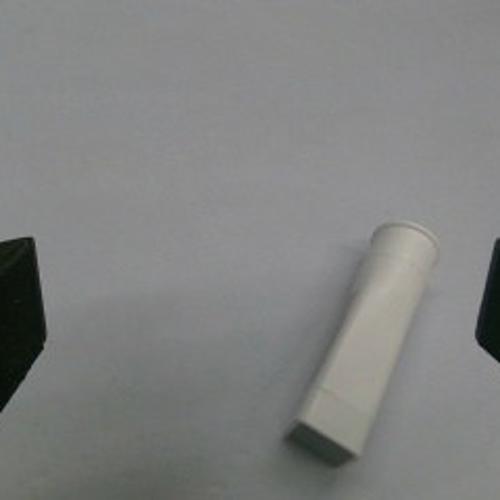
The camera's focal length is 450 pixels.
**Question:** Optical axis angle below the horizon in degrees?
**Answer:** Around 51 deg

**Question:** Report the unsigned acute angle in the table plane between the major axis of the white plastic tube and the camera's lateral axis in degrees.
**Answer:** Around 62 deg

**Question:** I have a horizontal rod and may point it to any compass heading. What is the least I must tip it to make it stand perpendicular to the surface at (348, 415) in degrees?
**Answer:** Around 86 deg

